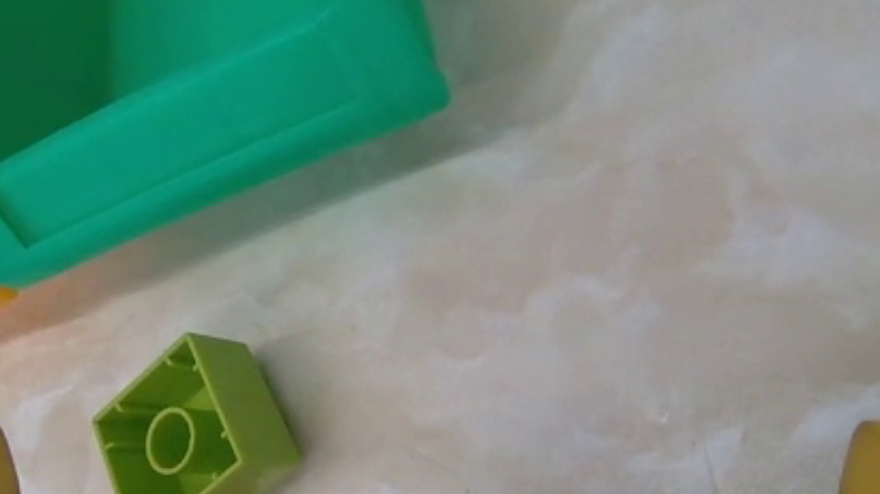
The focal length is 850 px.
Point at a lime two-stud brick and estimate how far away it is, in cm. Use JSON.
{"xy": [198, 443], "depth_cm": 17.0}
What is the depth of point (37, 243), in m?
0.19
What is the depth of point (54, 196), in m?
0.18
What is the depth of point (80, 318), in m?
0.23
